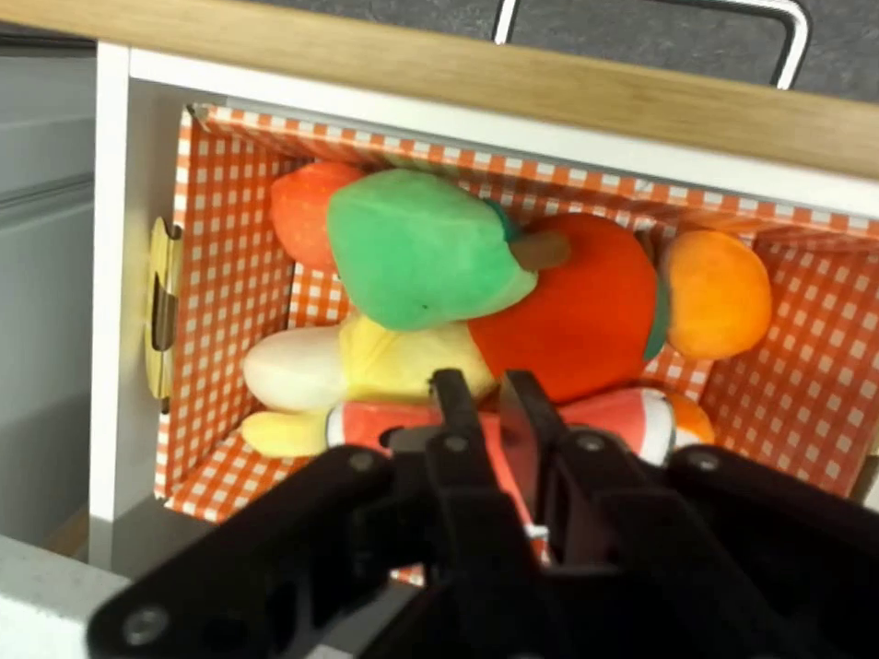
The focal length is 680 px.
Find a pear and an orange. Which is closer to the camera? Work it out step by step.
Pear: at (422, 249), depth: about 24.5 cm
Orange: at (717, 295), depth: about 27.6 cm
Depths: 24.5 < 27.6
Closer to the camera: pear
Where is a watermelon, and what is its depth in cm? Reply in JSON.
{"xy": [380, 417], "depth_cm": 28.1}
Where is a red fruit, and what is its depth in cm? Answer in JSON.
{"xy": [574, 319], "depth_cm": 26.6}
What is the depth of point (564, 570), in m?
0.10
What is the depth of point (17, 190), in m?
0.39
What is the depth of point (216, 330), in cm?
31.0
